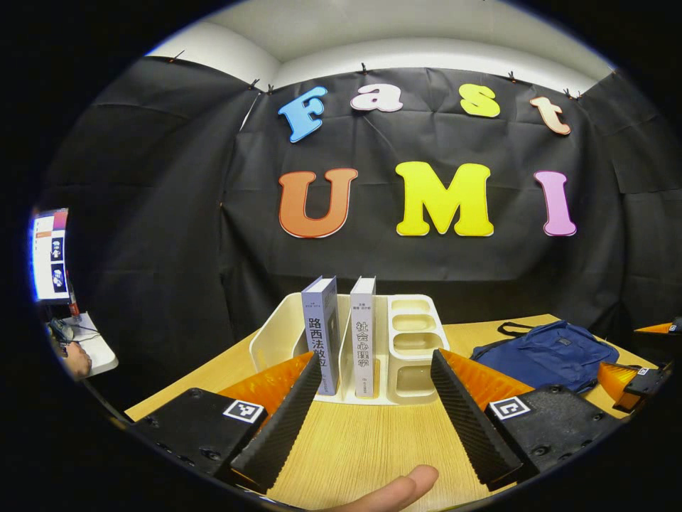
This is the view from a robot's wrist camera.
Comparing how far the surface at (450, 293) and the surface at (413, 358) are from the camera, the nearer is the surface at (413, 358).
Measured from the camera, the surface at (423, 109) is 718 mm away.
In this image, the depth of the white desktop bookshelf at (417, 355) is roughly 300 mm.
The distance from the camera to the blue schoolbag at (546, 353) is 285 mm.
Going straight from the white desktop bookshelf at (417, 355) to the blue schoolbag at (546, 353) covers 314 mm.
